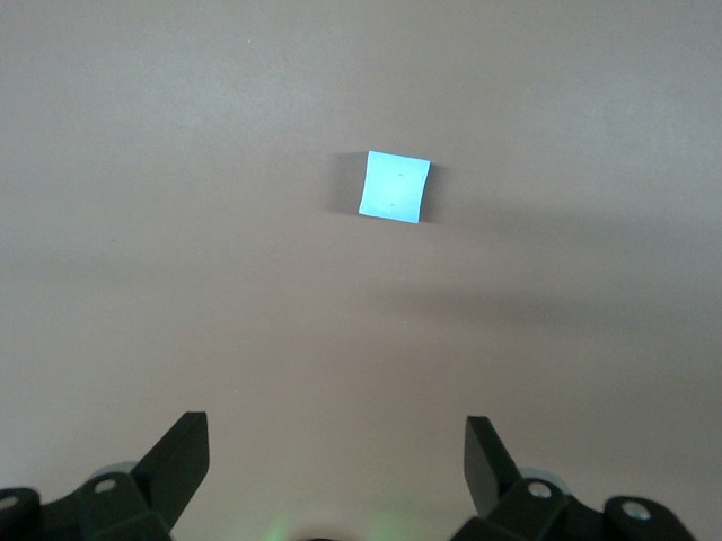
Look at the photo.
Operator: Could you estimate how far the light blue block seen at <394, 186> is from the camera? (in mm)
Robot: 424 mm
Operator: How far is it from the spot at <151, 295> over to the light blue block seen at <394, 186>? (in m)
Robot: 0.323 m
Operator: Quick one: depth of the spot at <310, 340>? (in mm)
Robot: 534 mm
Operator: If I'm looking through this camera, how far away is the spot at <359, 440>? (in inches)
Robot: 22.5 in
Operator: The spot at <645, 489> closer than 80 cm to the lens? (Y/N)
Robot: Y
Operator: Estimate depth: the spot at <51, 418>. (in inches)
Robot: 22.8 in
